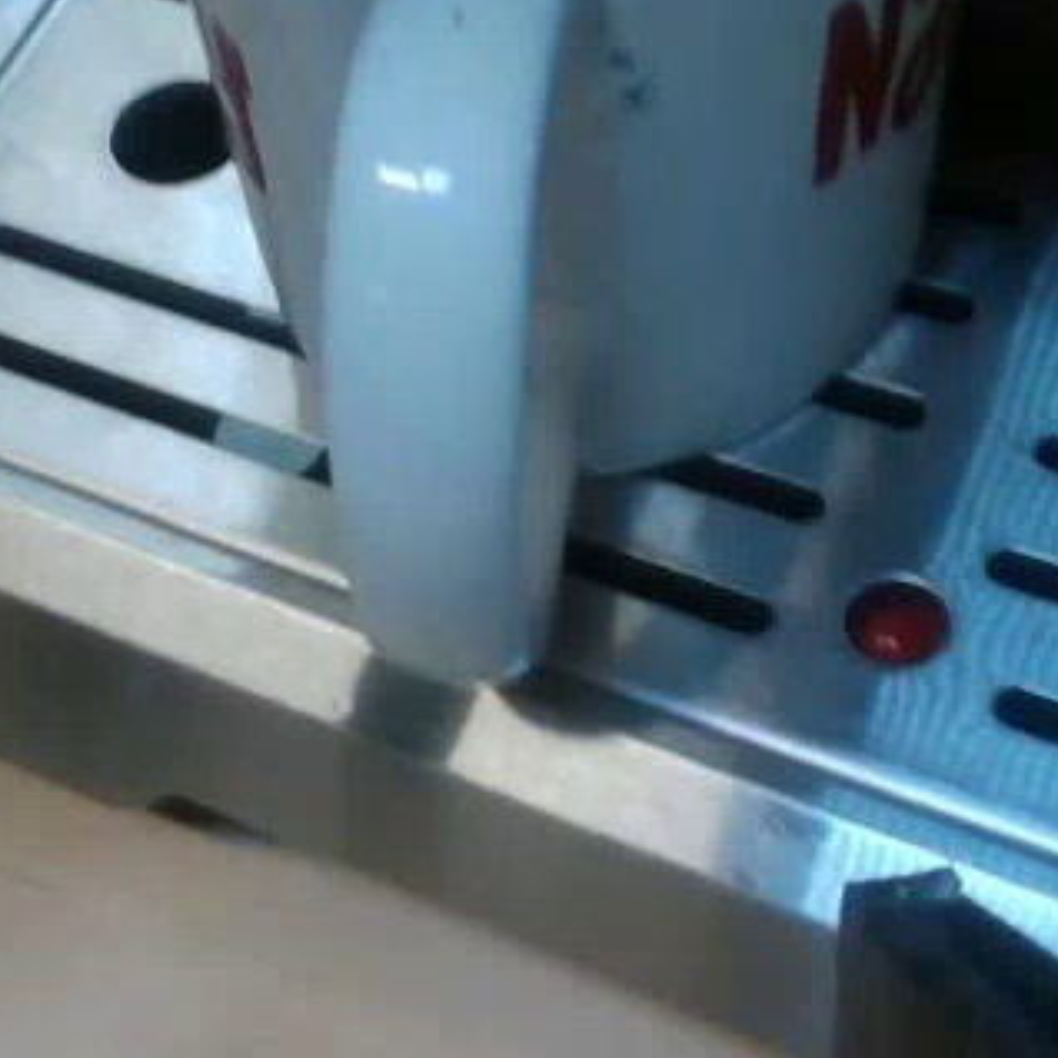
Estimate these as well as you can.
With zero at the image's left edge, would a horizontal ruler reading at the small red button at pixel [896, 613] exceed one at the mug at pixel [580, 54]?
Answer:
Yes.
If the small red button at pixel [896, 613] is to end up where the mug at pixel [580, 54] is now, must it go left or right in the camera view?
Answer:
Left.
